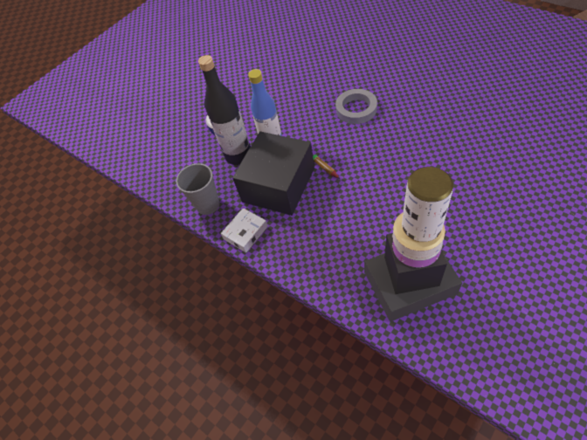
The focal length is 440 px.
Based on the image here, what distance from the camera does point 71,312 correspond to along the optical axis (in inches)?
75.67

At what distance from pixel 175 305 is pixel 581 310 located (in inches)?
58.21

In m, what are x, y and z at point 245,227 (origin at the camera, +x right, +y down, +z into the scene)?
(-0.110, 0.017, 1.033)

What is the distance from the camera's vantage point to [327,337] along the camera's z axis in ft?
5.62

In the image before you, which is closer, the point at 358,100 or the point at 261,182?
the point at 261,182

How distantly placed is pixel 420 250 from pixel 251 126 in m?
0.69

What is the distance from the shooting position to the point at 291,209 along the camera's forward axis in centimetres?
104.8

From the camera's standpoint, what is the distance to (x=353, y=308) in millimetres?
920

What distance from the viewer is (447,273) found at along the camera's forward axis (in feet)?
2.87

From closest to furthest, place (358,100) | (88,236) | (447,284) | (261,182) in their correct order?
(447,284), (261,182), (358,100), (88,236)

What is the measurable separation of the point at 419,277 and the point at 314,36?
3.136 feet

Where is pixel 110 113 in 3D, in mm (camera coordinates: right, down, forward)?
(-557, -326, 1364)

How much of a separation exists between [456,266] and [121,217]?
170.9 cm

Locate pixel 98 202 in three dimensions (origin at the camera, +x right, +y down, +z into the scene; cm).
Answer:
(-97.9, -9.0, 224.8)

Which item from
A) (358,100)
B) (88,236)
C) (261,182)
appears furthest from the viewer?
(88,236)

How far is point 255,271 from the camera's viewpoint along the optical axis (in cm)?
101.2

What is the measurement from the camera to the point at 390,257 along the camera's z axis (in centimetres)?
84.3

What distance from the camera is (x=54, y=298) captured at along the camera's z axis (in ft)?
6.47

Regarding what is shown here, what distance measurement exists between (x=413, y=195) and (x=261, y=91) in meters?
0.54

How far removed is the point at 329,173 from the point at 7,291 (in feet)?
5.63

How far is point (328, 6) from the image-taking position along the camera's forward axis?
1.52 meters

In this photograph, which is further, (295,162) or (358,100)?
(358,100)
